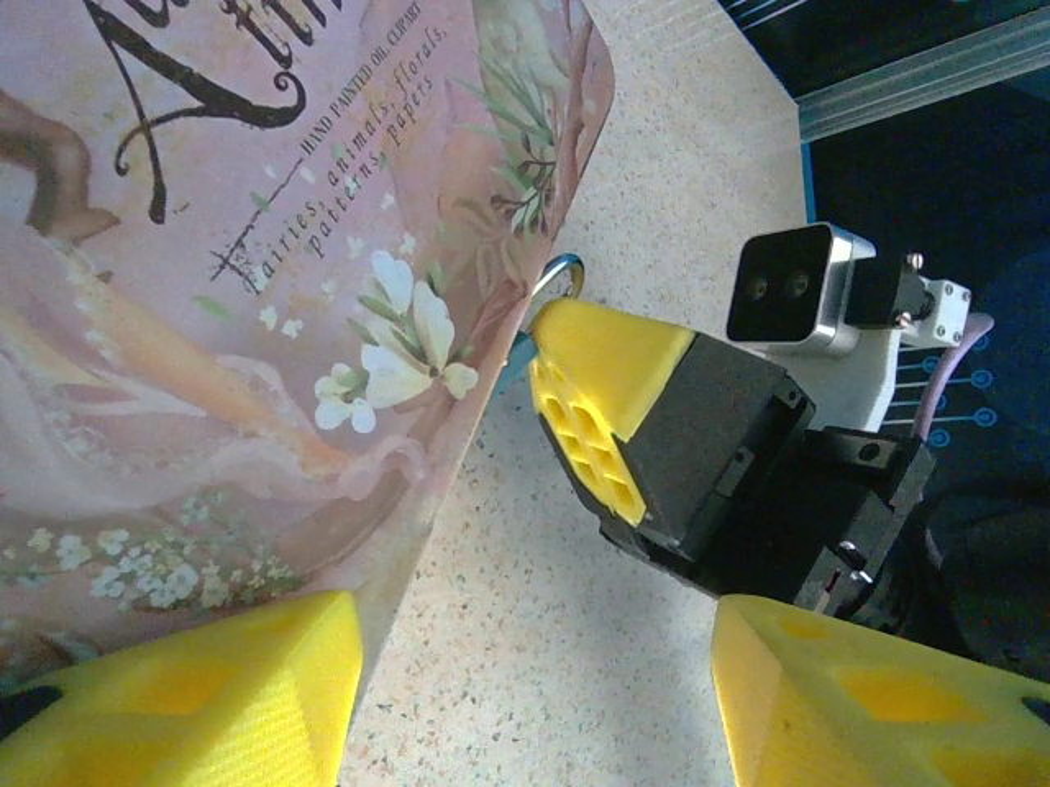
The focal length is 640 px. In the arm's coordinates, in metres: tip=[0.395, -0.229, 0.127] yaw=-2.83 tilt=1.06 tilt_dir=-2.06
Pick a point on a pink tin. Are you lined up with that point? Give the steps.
Pink tin: at (246, 327)
Where the gripper would land if it went straight down: (402, 607)
Gap right in the image ≈ -0.032 m
Gap up in the image ≈ 0.043 m
Image right, in the arm's axes = (cos(yaw), sin(yaw)) = (cos(-2.83), sin(-2.83)) = (-0.952, -0.307)
Image up, in the arm's axes = (-sin(yaw), cos(yaw)) = (0.307, -0.952)
Move = gap right × image right + gap up × image up = -0.032 × (-0.952, -0.307) + 0.043 × (0.307, -0.952) = (0.044, -0.031) m
Target = tip + move = (0.395, -0.229) + (0.044, -0.031) = (0.439, -0.260) m
Length of the move = √(0.044² + (-0.031)²) = 0.054 m
Lined up (within 0.02 m)? 0.054 ≥ 0.02, so no
